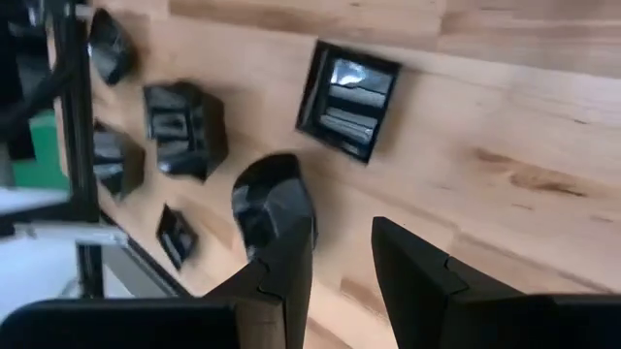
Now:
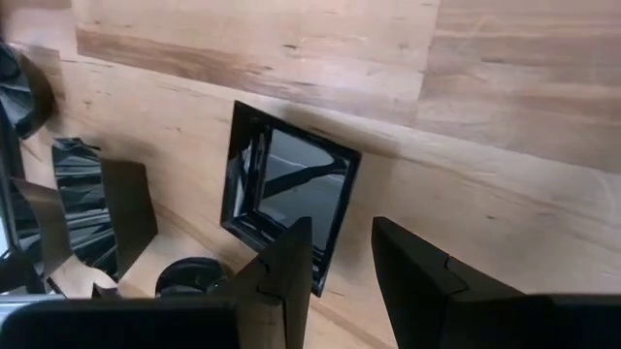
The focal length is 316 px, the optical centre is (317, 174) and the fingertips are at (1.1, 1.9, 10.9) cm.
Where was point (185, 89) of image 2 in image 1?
[267, 39]
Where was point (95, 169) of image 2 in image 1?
[183, 106]
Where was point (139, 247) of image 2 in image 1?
[215, 163]
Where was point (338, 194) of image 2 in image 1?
[382, 99]
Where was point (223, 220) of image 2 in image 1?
[297, 127]
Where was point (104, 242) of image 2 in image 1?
[186, 160]
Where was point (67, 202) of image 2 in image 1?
[157, 130]
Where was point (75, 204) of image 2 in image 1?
[163, 132]
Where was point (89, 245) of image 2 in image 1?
[174, 163]
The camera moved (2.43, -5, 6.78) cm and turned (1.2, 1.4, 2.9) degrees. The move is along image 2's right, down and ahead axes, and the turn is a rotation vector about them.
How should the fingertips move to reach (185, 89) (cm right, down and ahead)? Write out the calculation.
Match in image 1: (267, 39)
Lens distortion: small
Without the rotation = (267, 39) rotated by (-1.2, -1.4, -2.9) degrees = (253, 49)
Disparity in x = 253 - 185 = 68 px
Pixels from centre = 253 - 317 = -64 px
Depth = (focal length × move right - pixels from centre × move ahead) / disparity = (316 × 2.43 - (-64) × 6.78) / 68 = (767.88 - (-433.92)) / 68 = 1201.8 / 68 = 17.7 cm
Right of the camera = (x - centre x) × depth / focal length = (185 - 317) × 17.7 / 316 = -7.4 cm
Down from the camera = (y - centre y) × depth / focal length = (89 - 174) × 17.7 / 316 = -4.8 cm
Offset = (right, down, depth) - fingertips = (-7.4, -4.8, 17.7) - (1.1, 1.9, 10.9) = (-8.5, -6.7, 6.8) cm
If I closed now, would that point be between the fingertips? no
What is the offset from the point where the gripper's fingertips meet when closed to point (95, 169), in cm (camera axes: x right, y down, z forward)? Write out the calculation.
Match in image 1: (183, 106)
Lens distortion: small
Without the rotation = (183, 106) rotated by (-1.2, -1.4, -2.9) degrees = (171, 119)
Disparity in x = 171 - 95 = 76 px
Pixels from centre = 171 - 317 = -146 px
Depth = (focal length × move right - pixels from centre × move ahead) / disparity = (316 × 2.43 - (-146) × 6.78) / 76 = (767.88 - (-989.88)) / 76 = 1757.76 / 76 = 23.1 cm
Right of the camera ≈ -16.4 cm
Down from the camera ≈ -0.4 cm
Offset = (right, down, depth) - fingertips = (-16.4, -0.4, 23.1) - (1.1, 1.9, 10.9) = (-17.5, -2.3, 12.2) cm
If I closed now, would that point be between the fingertips? no
